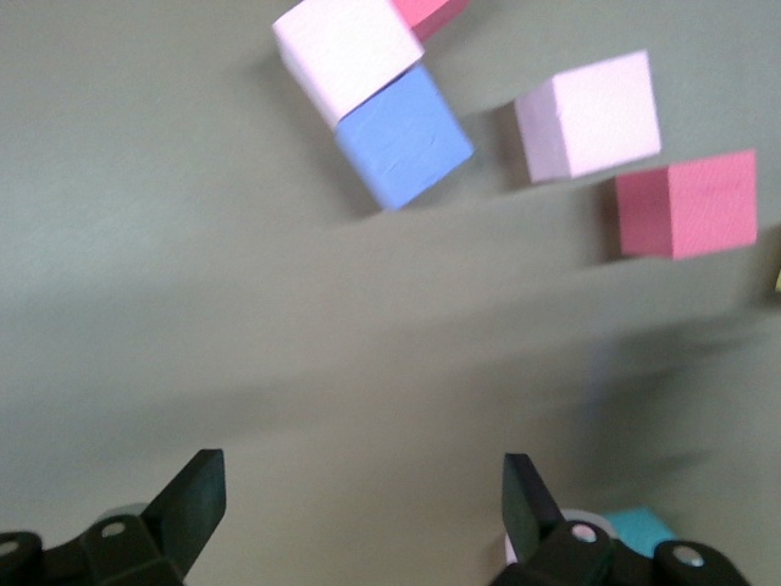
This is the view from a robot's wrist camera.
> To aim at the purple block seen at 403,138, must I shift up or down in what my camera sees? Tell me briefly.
That's a move up.
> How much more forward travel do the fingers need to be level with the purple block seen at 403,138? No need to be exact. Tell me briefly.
The purple block seen at 403,138: 0.12 metres.
